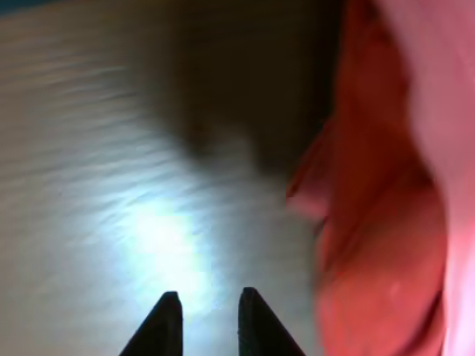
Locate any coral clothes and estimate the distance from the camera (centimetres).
(445,183), 10.0 cm
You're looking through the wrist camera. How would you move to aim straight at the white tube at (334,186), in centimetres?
This image doesn't seem to have a white tube in it.
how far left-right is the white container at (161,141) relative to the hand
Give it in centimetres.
This photo doesn't show any white container.
